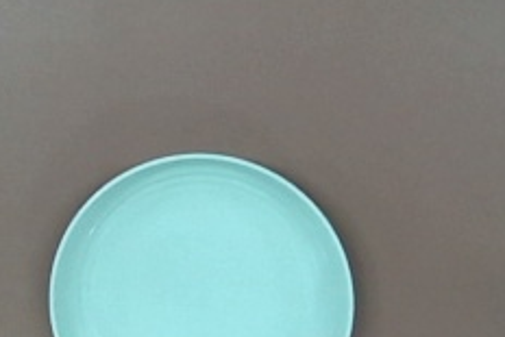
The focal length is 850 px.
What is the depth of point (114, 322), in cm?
57.3
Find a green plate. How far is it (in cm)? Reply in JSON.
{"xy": [201, 303], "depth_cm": 56.8}
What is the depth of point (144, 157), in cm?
55.9
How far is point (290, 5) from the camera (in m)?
0.54
